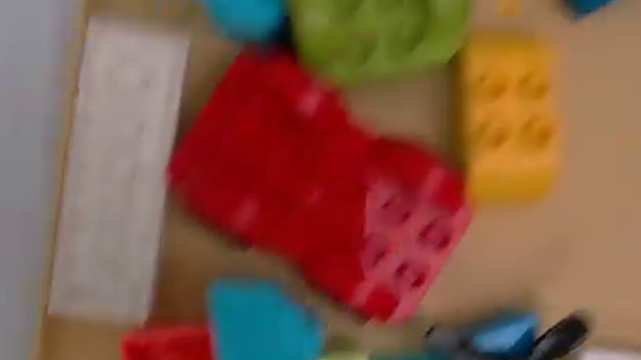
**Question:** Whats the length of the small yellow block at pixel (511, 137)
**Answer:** 58 mm.

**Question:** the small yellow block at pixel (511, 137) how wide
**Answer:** 34 mm.

